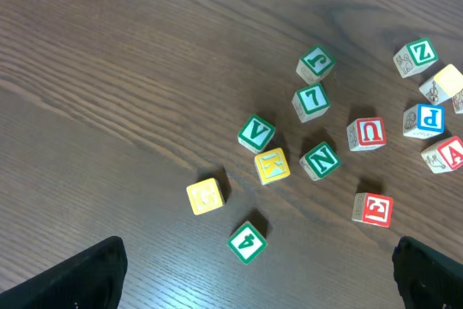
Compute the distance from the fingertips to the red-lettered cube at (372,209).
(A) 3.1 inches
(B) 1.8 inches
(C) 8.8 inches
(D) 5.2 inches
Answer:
C
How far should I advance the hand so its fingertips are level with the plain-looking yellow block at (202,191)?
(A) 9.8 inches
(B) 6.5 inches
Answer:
B
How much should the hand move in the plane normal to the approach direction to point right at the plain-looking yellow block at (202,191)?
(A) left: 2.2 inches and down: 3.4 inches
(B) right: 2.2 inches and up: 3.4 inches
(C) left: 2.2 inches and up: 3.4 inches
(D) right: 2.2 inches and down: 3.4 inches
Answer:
A
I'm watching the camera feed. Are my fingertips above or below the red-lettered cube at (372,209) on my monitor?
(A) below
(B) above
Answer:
A
